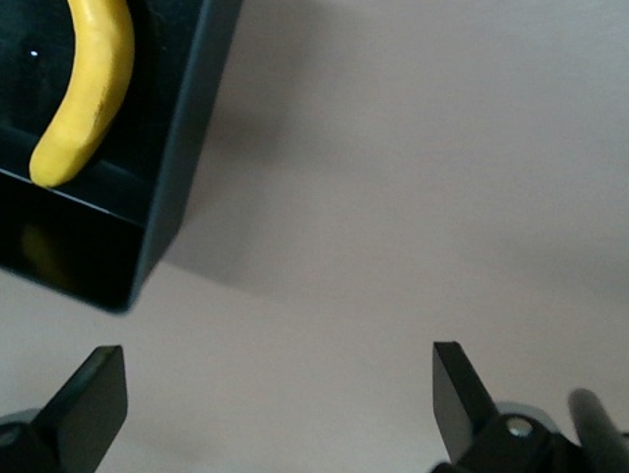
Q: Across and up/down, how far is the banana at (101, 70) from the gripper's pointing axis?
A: 137 mm to the left / 99 mm up.
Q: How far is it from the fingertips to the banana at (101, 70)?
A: 276 mm.
